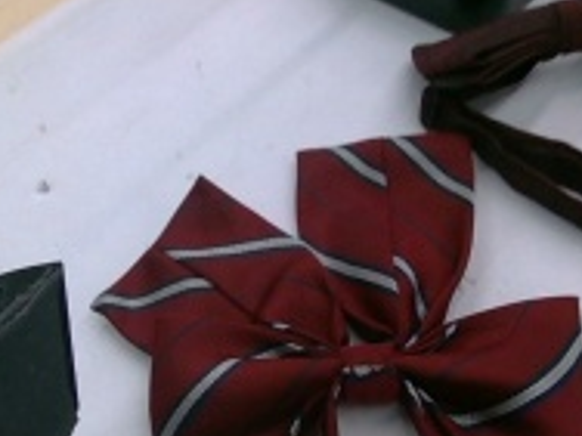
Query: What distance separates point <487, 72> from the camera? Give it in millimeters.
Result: Relative to the camera, point <487, 72> sits at a depth of 232mm.
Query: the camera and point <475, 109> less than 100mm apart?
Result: Nope.
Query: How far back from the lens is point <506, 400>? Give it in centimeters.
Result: The depth of point <506, 400> is 18cm.
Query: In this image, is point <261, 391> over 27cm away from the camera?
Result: Nope.
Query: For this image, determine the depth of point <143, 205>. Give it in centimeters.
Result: In camera coordinates, point <143, 205> has a depth of 25cm.
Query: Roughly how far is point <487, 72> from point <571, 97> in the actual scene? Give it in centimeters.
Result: Taking depth into account, point <487, 72> and point <571, 97> are 4cm apart.
